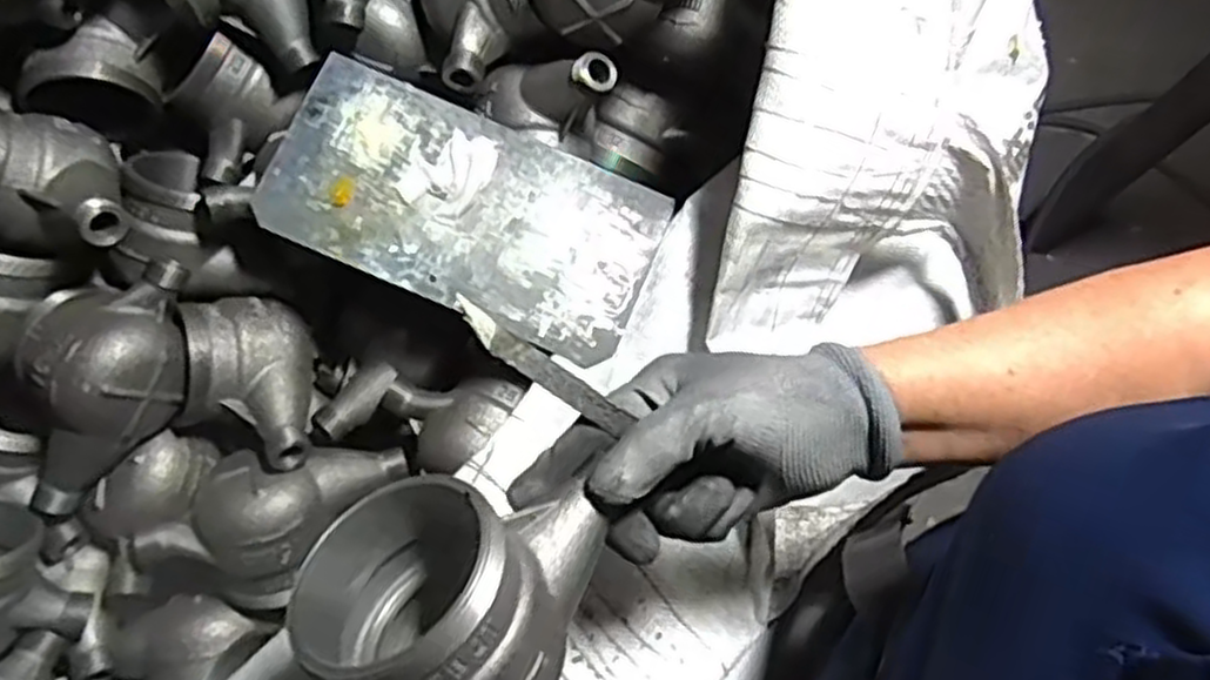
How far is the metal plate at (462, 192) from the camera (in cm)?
56.0
